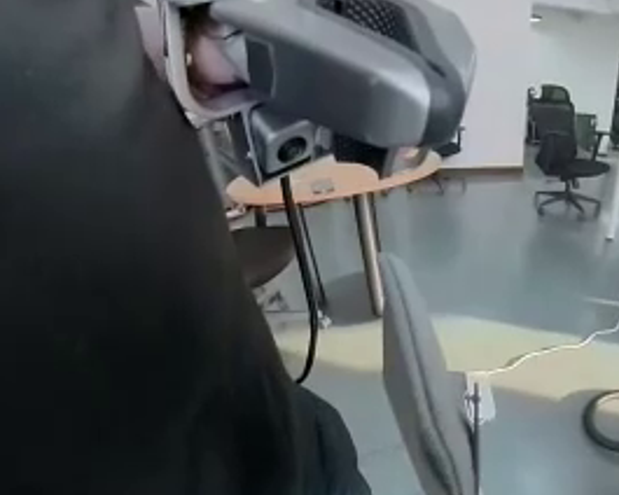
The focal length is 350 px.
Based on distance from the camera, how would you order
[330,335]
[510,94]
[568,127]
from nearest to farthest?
[330,335] → [568,127] → [510,94]

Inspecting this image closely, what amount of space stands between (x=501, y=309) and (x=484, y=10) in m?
3.34

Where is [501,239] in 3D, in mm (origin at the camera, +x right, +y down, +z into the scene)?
(1261, -103, 2184)

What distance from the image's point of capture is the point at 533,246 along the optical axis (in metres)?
2.00

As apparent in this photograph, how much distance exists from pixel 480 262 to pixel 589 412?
1.22 metres

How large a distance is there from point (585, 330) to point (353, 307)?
3.743ft

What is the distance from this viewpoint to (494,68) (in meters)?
3.36

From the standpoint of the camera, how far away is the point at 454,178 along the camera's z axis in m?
3.70

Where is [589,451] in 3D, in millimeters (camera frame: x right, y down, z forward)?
(809, 609, 709)

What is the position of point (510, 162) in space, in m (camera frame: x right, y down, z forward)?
(2.198, -1.100, 3.694)

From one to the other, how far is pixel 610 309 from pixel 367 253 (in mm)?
1220

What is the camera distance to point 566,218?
7.636 ft

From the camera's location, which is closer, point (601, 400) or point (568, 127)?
point (601, 400)

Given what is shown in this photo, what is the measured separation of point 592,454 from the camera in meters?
0.70

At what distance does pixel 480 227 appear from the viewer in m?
2.42

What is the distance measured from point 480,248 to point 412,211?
3.055 ft

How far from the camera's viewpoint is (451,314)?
1553 mm

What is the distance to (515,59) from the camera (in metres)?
3.29

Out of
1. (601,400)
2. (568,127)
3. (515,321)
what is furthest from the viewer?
(568,127)

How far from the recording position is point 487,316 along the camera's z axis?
1.47 meters

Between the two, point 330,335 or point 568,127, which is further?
point 568,127

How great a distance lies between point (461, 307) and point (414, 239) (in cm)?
91.3
